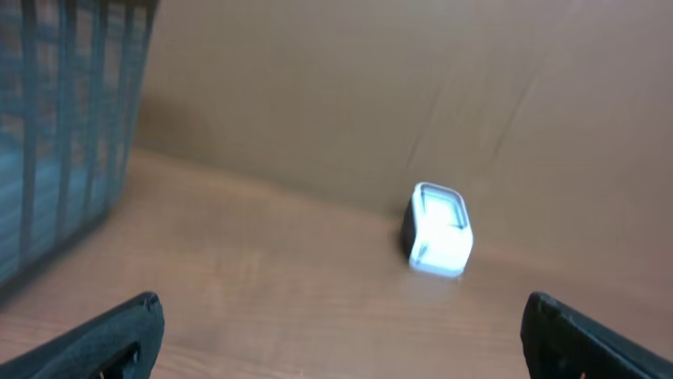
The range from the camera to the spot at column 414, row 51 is five hundred fifty-one millimetres.
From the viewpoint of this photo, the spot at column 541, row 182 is six hundred thirty-eight millimetres away.
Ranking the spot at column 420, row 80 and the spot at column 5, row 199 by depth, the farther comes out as the spot at column 420, row 80.
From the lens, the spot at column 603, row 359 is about sixty-three millimetres away.
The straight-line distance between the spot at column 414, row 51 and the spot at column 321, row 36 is one hundred fifty-three millimetres.
